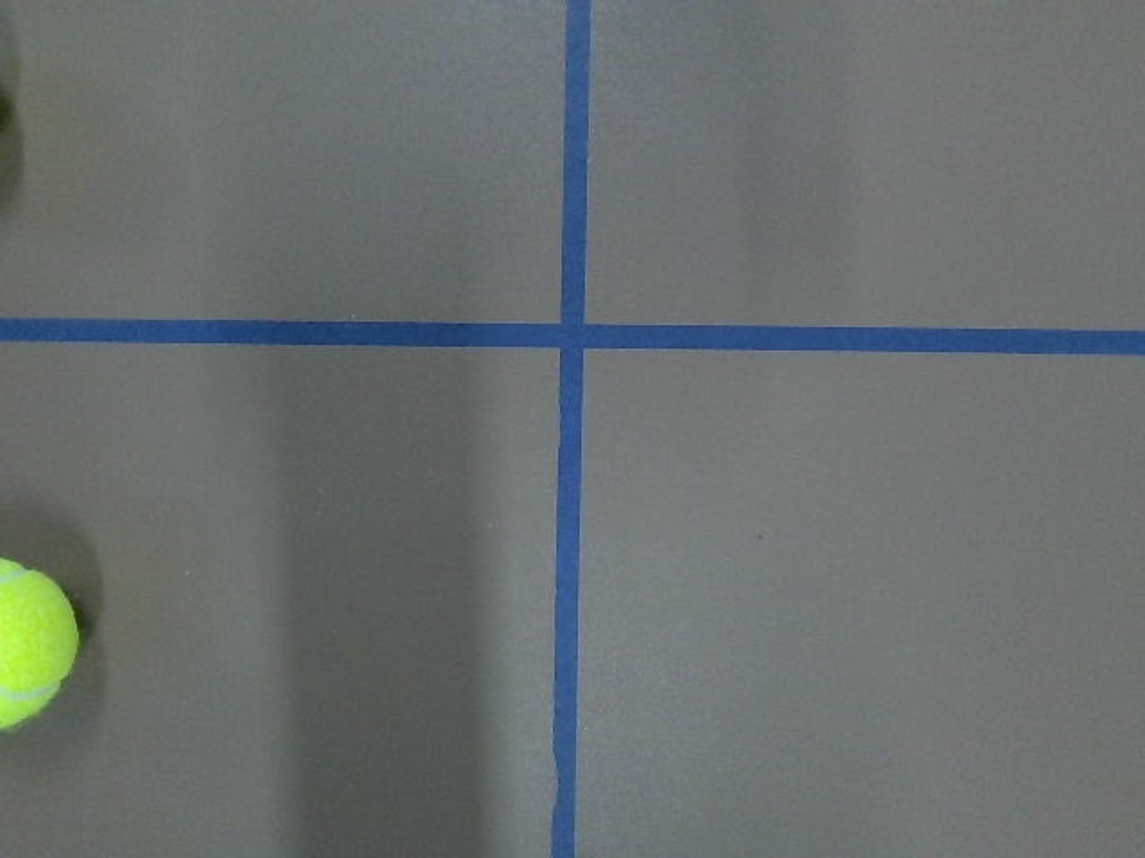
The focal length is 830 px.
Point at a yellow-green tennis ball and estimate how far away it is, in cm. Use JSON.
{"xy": [38, 617], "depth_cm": 32.3}
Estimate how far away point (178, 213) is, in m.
0.350
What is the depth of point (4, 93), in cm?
34.9
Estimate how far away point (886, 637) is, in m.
0.352
